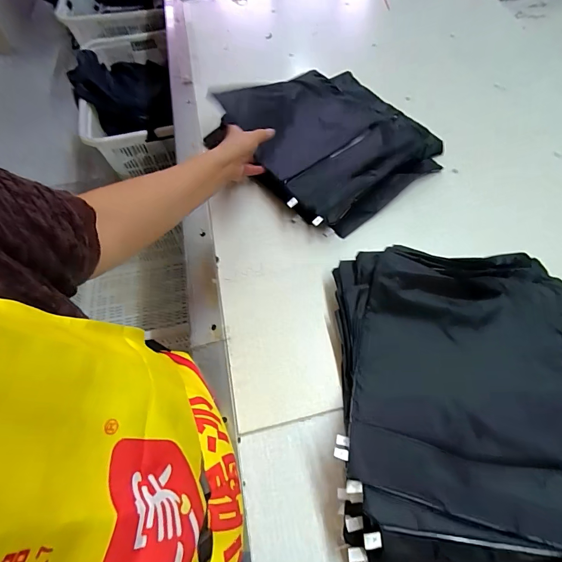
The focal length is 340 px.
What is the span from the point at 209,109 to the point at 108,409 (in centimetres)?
63.0

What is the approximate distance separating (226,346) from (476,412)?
33.0 centimetres

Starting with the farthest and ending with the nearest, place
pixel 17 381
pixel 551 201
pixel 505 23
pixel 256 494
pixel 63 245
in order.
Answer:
pixel 505 23
pixel 551 201
pixel 256 494
pixel 63 245
pixel 17 381

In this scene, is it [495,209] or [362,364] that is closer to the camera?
[362,364]

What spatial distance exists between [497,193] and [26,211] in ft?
2.365

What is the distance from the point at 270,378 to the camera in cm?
47.5

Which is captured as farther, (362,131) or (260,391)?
(362,131)

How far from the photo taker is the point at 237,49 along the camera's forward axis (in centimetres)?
101.8

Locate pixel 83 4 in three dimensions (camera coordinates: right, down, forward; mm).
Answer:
(-1048, -1484, 1897)

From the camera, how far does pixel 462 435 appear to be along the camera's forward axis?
1.231 ft

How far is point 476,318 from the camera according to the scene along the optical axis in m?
0.454

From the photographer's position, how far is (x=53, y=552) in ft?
0.551

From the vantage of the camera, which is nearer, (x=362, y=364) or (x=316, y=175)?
(x=362, y=364)

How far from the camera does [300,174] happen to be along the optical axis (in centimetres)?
57.5

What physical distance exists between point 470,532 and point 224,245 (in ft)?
1.560

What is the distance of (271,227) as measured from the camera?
59.2cm

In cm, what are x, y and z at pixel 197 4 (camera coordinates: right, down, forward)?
(-24.6, -82.8, 103.2)

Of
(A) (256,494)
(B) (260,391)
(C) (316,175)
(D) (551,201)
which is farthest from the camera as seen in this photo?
(D) (551,201)

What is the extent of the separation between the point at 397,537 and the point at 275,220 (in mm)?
460

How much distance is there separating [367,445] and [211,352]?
24.2 cm

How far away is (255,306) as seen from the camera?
527mm

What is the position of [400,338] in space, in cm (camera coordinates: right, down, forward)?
(16.0, 7.6, 44.6)

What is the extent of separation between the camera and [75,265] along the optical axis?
12.31 inches
